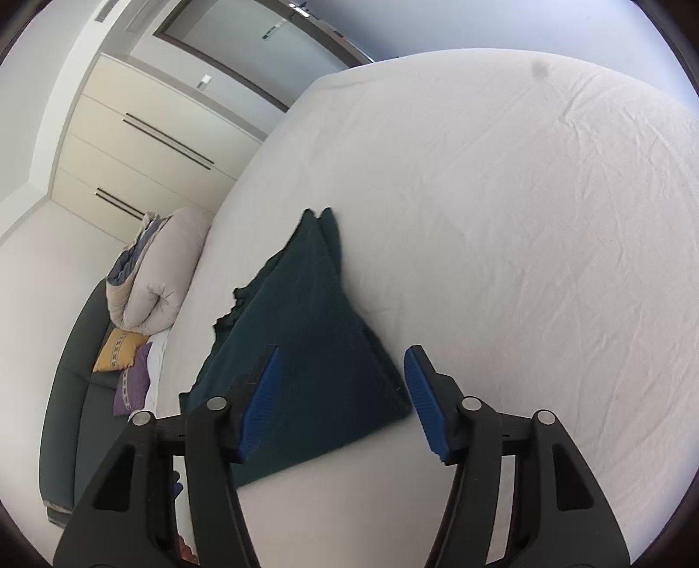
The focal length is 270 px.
(1) Depth estimate for pixel x=353, y=165, please.
Solution: Roughly 324 millimetres.
(2) Tell me which of pixel x=353, y=184 and pixel x=516, y=360 is more distant from the lens.
Solution: Pixel x=353, y=184, by depth.
(3) Where along the depth axis is pixel x=208, y=323, counting from the camera?
Solution: 555 millimetres, roughly.
